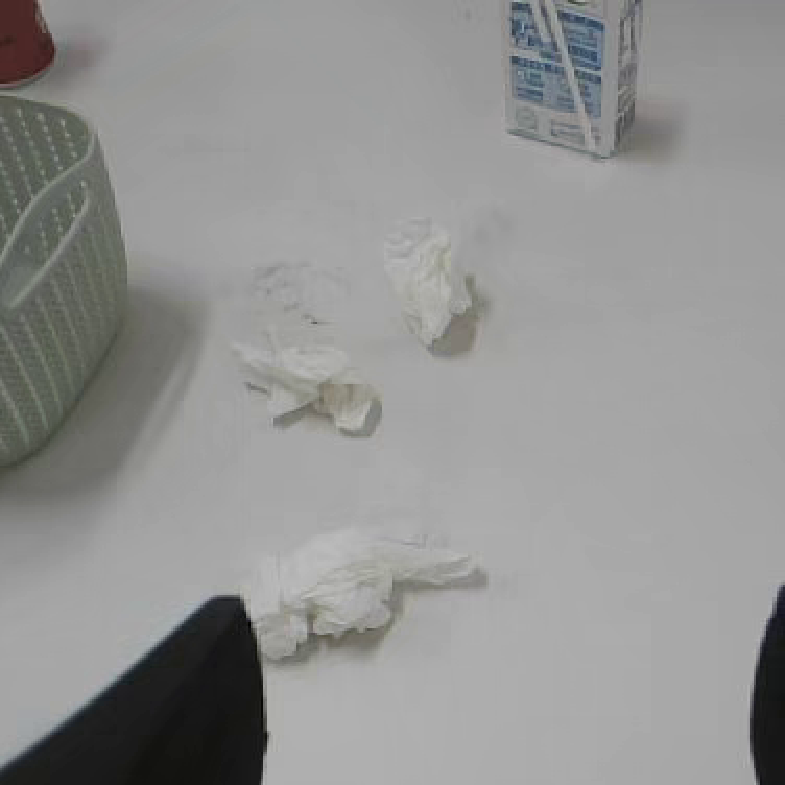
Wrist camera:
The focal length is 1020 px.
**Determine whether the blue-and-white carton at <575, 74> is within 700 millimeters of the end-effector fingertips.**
Yes

